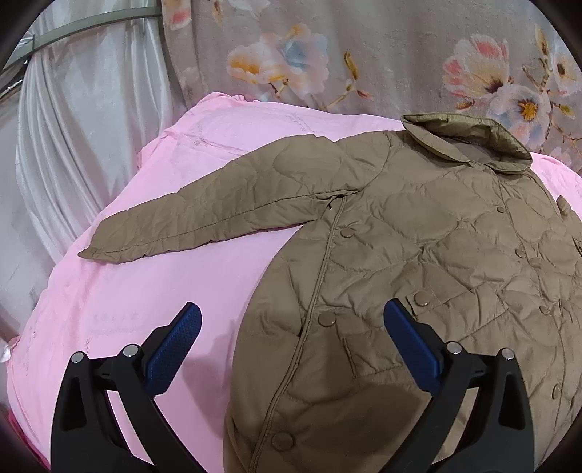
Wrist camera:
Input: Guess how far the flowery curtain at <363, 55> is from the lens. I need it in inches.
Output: ~13.6 inches.
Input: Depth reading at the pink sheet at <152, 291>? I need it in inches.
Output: ~8.1 inches.
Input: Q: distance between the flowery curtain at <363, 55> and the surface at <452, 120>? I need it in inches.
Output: ~9.4 inches.
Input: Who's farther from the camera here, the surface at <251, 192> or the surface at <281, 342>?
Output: The surface at <251, 192>.
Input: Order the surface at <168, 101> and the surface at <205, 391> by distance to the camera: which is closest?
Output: The surface at <205, 391>.
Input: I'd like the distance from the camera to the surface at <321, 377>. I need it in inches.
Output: ~4.6 inches.
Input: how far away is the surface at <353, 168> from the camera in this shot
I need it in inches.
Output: ~11.1 inches.
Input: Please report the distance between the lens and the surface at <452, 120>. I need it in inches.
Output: ~10.7 inches.
